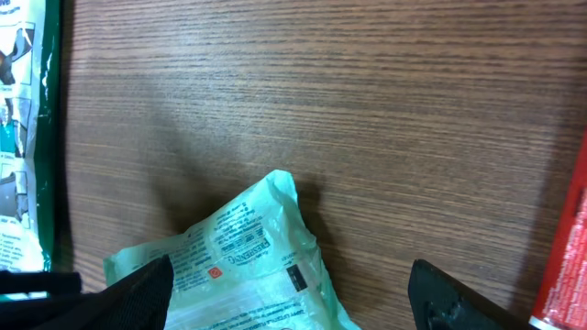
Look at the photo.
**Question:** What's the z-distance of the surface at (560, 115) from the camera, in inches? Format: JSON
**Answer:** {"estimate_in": 4.4}

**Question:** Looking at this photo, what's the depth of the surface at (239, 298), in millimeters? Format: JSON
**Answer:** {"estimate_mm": 134}

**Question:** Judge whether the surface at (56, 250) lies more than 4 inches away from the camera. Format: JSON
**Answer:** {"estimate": true}

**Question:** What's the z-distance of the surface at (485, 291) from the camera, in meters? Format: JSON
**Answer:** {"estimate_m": 0.122}

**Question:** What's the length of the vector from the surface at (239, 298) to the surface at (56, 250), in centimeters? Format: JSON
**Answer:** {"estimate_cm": 16.7}

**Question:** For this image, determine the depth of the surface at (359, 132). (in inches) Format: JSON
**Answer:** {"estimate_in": 5.4}

